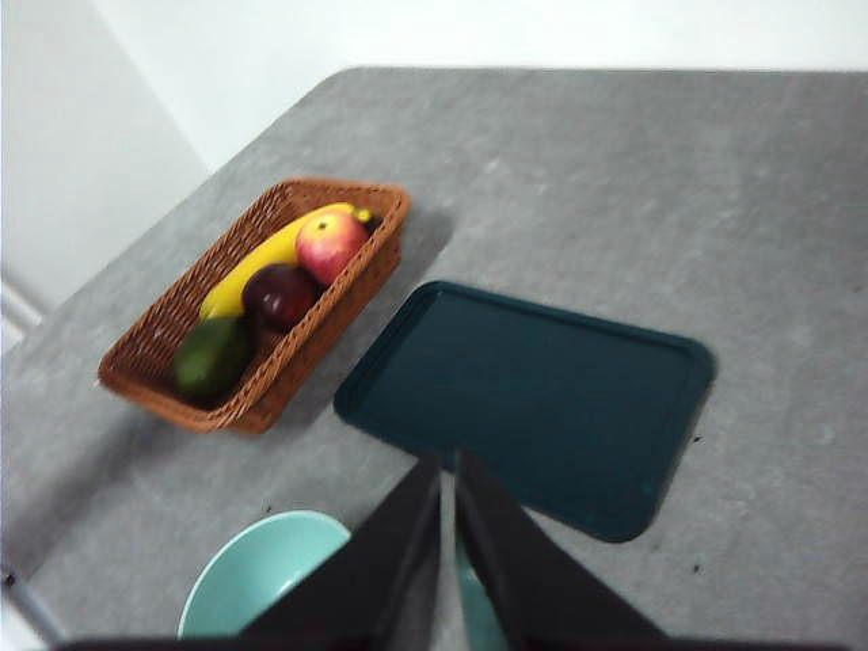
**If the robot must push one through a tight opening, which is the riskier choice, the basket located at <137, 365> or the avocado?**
the basket

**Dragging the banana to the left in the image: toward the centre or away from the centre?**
away from the centre

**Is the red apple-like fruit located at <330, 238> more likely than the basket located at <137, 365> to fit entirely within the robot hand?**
yes

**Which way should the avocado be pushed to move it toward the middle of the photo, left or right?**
right

